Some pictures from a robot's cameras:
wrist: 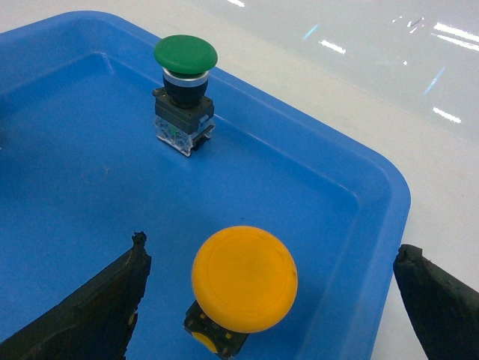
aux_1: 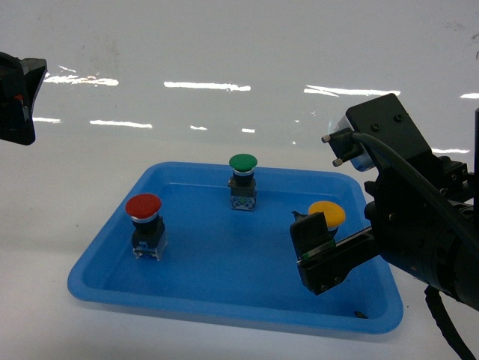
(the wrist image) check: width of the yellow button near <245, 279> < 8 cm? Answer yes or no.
Yes.
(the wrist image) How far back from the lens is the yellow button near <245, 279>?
About 10.2 cm.
